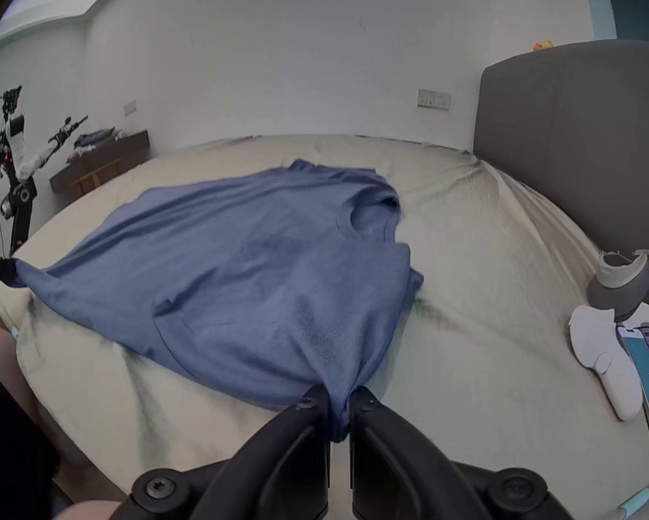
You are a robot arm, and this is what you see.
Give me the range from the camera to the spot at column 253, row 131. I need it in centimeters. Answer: about 135.0 centimeters
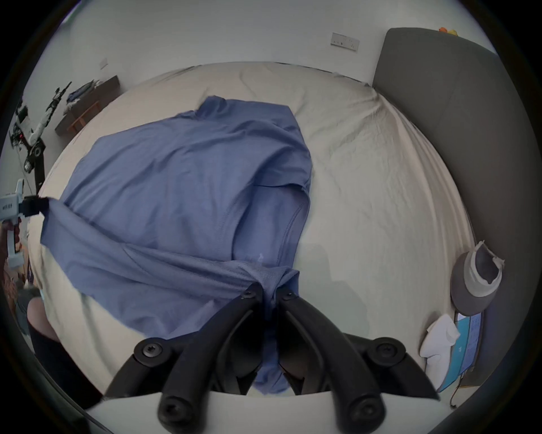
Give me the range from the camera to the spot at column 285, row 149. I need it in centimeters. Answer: about 21.6 centimeters
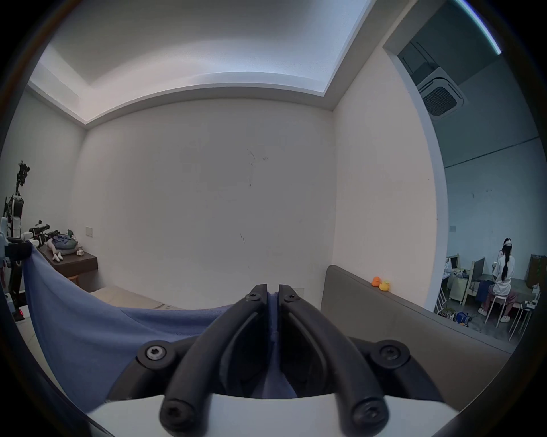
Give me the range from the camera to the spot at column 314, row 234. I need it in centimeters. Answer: about 116.0 centimeters
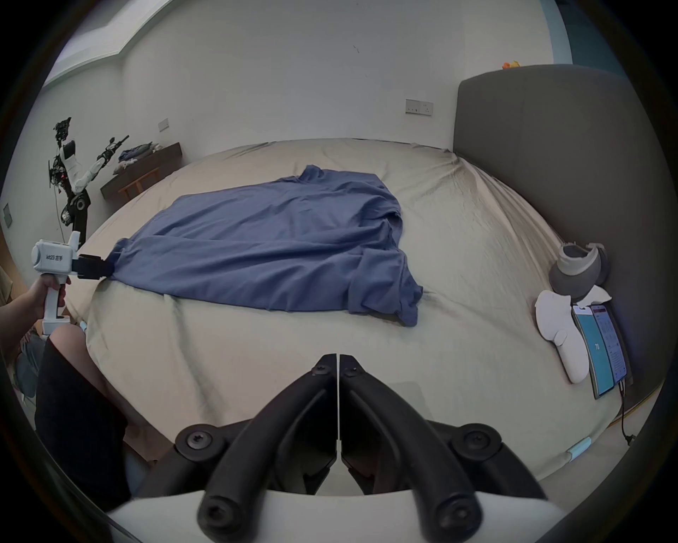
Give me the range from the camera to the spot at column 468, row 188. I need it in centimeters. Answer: about 47.1 centimeters
